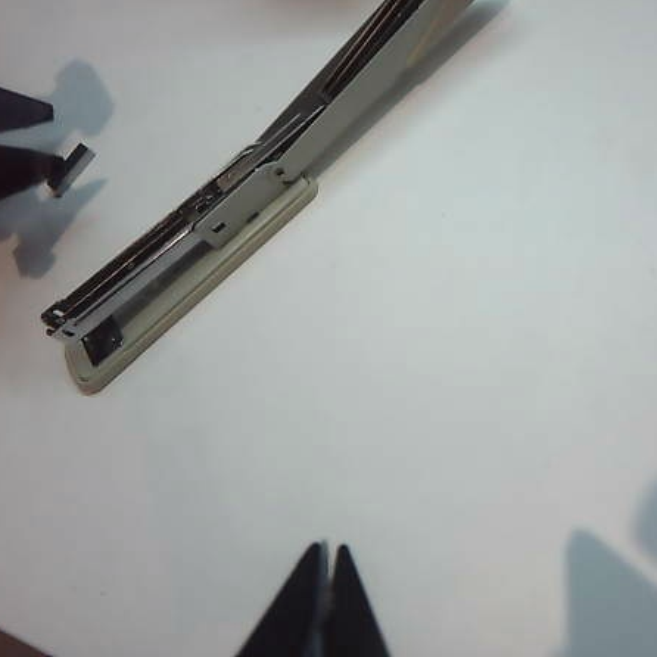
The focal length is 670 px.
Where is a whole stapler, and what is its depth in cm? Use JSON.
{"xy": [120, 311], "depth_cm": 34.6}
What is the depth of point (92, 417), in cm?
34.3
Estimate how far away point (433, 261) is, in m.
0.299
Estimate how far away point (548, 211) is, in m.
0.286
